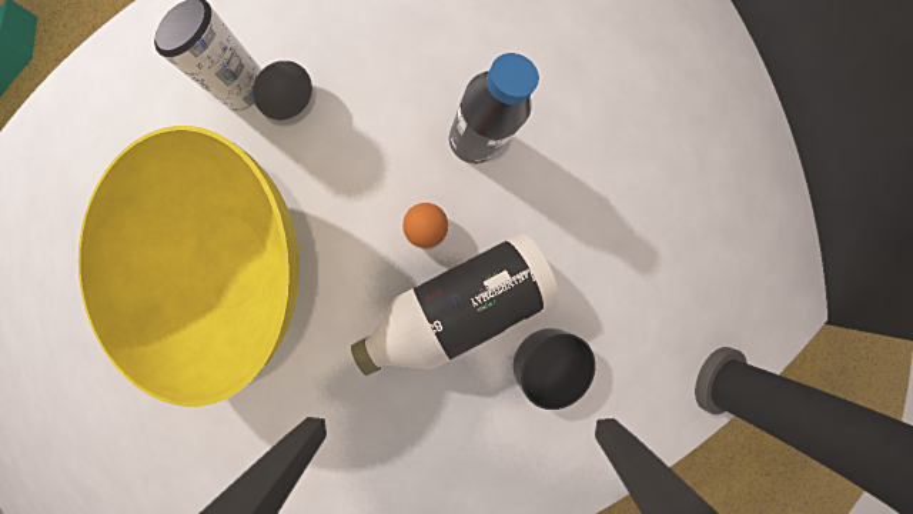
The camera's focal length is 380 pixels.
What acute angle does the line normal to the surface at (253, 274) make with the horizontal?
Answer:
Around 90 degrees
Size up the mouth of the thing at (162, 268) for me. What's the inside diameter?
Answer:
Around 0.202 m
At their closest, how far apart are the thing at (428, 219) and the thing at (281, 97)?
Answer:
Around 0.137 m
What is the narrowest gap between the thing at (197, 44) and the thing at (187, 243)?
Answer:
Around 0.048 m
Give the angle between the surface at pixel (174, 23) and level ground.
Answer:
Around 0 degrees
